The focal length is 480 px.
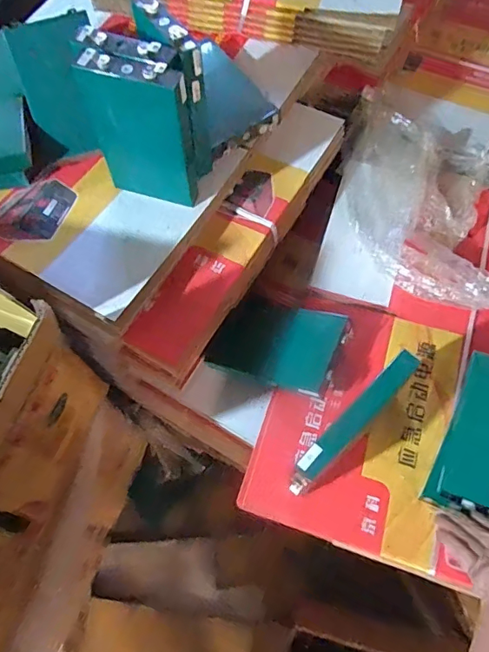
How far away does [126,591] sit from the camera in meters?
1.196

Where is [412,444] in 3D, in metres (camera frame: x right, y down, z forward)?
(0.247, 0.175, 0.720)

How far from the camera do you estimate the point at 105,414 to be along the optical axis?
854 millimetres

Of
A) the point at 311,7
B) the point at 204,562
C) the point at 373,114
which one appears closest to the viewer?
the point at 311,7

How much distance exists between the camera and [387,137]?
3.028 ft

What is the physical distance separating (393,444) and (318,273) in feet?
1.018

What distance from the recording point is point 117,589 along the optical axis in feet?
3.917

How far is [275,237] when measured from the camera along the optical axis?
0.803m

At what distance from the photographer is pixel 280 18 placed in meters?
0.848

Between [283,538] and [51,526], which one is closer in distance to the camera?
[51,526]

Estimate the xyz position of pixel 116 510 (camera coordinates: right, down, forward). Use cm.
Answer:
(-29.4, 42.6, 110.3)

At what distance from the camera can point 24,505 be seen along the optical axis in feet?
2.169

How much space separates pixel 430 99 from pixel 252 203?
51.8 cm

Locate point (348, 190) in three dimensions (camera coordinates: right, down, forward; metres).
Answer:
(0.192, -0.251, 0.902)

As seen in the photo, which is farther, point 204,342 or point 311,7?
point 311,7

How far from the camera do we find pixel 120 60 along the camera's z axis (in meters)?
0.583

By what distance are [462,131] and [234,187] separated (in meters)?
0.507

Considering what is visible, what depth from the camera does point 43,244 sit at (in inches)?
27.64

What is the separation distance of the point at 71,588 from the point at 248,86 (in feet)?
3.472

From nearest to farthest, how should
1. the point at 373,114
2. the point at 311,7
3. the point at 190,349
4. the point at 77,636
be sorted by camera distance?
the point at 190,349 < the point at 311,7 < the point at 373,114 < the point at 77,636

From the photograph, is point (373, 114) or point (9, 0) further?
point (9, 0)

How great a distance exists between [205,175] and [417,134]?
16.57 inches

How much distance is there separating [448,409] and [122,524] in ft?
2.892
